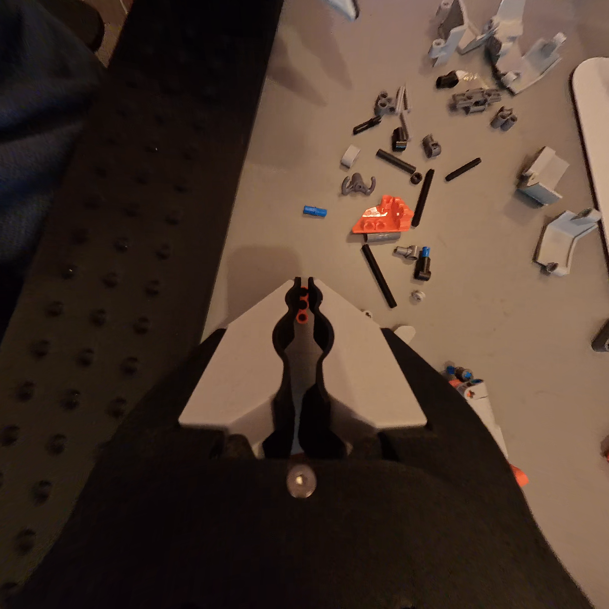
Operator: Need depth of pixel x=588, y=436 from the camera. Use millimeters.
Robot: 168 mm.
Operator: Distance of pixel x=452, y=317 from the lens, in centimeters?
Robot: 17.6 cm.
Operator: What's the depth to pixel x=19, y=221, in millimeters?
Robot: 149 mm.
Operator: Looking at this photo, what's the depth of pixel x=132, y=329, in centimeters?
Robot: 14.0 cm.
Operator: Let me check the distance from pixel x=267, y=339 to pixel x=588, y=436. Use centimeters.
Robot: 22.7 cm.
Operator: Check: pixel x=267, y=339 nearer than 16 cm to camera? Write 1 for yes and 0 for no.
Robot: 1
